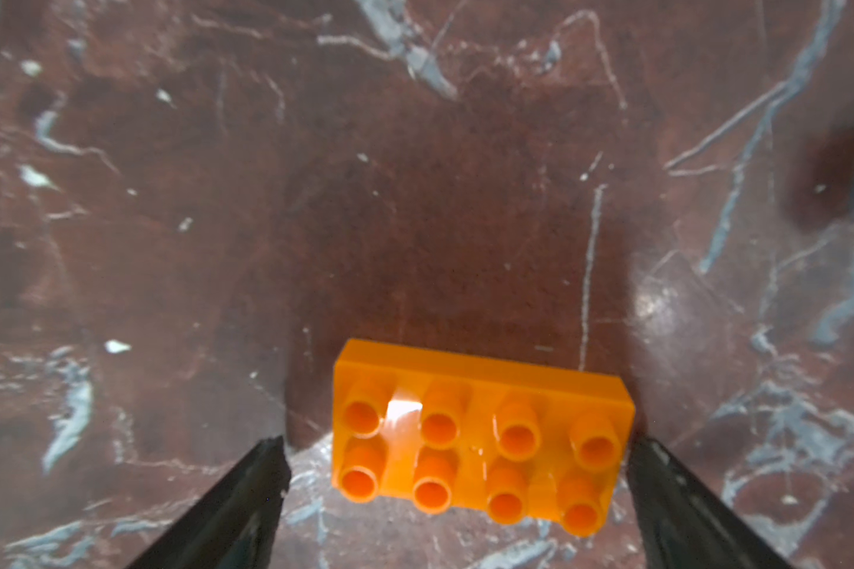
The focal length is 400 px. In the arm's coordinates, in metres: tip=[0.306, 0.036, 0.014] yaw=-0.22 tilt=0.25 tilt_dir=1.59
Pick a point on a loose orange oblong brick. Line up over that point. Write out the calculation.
Loose orange oblong brick: at (481, 429)
Where the gripper would land: (457, 459)
Gap right in the image ≈ 0.006 m
Gap up in the image ≈ 0.012 m
Image right, in the arm's axes = (cos(yaw), sin(yaw)) = (cos(-0.22), sin(-0.22)) = (0.976, -0.218)
Image up, in the arm's axes = (-sin(yaw), cos(yaw)) = (0.218, 0.976)
Move = gap right * image right + gap up * image up = 0.006 * (0.976, -0.218) + 0.012 * (0.218, 0.976) = (0.008, 0.010) m
New position = tip + move = (0.306, 0.036) + (0.008, 0.010) = (0.314, 0.046) m
Distance to move = sqrt(0.008^2 + 0.010^2) = 0.013 m
Lined up to begin with (within 0.02 m)? 0.013 < 0.02, so yes
